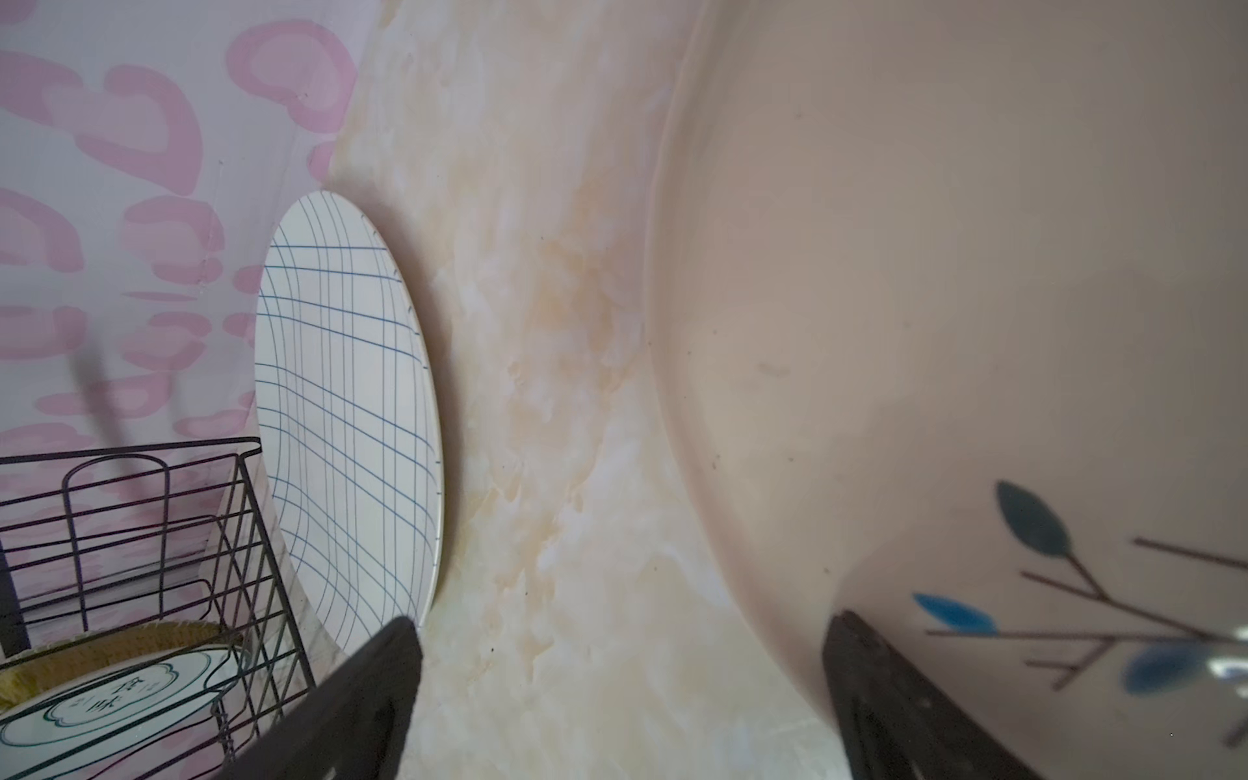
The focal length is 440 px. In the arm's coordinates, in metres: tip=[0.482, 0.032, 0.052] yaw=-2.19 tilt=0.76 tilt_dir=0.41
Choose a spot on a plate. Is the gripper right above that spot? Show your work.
Plate: pixel (344, 383)
Spot straight below the gripper: (704, 567)
Offset right in the image ≈ -0.227 m
Offset up in the image ≈ 0.038 m
Image right, in the arm's axes = (cos(yaw), sin(yaw)) = (cos(-2.19), sin(-2.19)) = (-0.580, -0.814)
Image up, in the arm's axes = (-sin(yaw), cos(yaw)) = (0.814, -0.580)
Move = offset right × image right + offset up × image up = -0.227 × (-0.580, -0.814) + 0.038 × (0.814, -0.580) = (0.163, 0.163) m
Goal = tip + move = (0.482, 0.032) + (0.163, 0.163) = (0.645, 0.195) m
Distance to move = √(0.163² + 0.163²) = 0.231 m
Lined up (within 0.02 m)? 0.231 ≥ 0.02, so no
